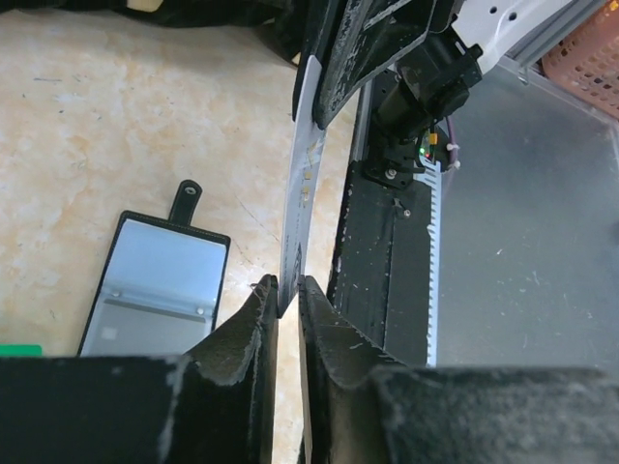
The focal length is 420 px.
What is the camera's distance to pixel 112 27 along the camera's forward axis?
1.484ft

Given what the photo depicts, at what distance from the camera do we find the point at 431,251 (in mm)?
507

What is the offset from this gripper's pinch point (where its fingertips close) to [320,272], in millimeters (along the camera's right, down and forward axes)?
(19, 23, 290)

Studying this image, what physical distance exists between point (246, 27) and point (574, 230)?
0.555 meters

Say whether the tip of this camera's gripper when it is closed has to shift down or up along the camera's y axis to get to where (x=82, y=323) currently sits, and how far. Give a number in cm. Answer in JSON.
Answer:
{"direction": "down", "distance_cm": 5.5}

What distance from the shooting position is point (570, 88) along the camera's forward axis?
79.8cm

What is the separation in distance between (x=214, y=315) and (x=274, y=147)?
8.24 inches

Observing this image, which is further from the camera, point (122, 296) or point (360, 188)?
point (360, 188)

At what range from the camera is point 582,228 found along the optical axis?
0.653 metres

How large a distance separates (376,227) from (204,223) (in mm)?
199

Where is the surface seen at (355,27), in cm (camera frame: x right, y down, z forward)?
(1.5, -6.6, 13.6)

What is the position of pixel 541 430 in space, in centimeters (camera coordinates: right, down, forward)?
(1.7, 1.5, 3.1)

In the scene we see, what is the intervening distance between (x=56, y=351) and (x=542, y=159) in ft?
2.340

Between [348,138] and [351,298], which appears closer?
[351,298]

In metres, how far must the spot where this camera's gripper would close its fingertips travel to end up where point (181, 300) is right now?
0.237

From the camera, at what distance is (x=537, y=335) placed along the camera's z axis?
0.524m

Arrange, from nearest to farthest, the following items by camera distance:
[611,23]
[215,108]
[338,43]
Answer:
[338,43]
[215,108]
[611,23]

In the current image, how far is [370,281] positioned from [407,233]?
3.39 inches

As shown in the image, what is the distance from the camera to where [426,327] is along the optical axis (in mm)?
458

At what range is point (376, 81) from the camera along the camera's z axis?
0.583 meters

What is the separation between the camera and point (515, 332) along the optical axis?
0.511 metres

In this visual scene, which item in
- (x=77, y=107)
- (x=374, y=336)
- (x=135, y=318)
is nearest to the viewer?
(x=374, y=336)

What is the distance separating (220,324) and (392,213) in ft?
1.408

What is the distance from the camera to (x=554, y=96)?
0.786 m

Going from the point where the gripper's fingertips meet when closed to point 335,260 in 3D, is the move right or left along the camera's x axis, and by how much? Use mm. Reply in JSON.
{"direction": "right", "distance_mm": 35}

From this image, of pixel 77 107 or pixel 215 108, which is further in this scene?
pixel 215 108

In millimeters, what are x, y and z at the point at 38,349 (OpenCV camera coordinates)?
(-191, 83, 282)
